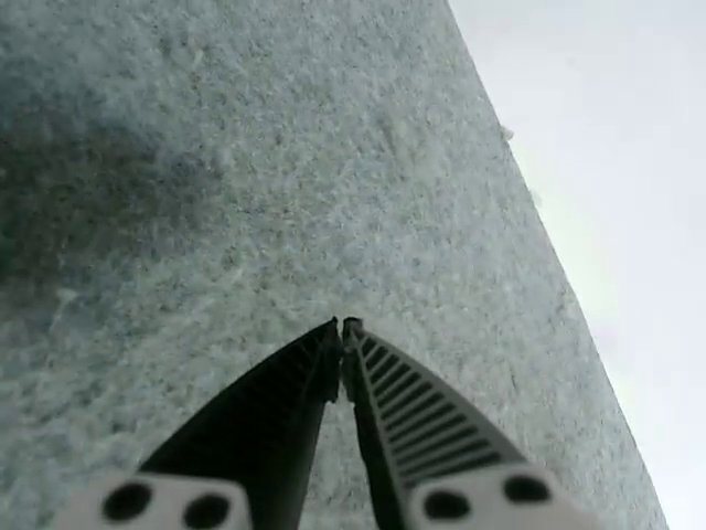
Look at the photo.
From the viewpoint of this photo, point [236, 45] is 219 mm away.
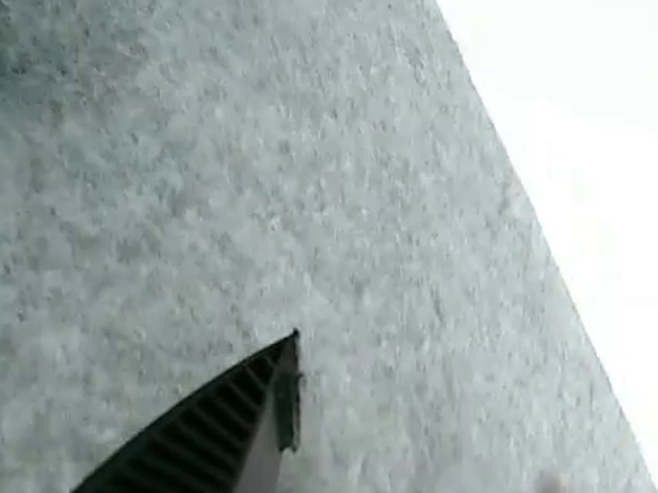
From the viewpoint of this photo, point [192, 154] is 235 mm away.
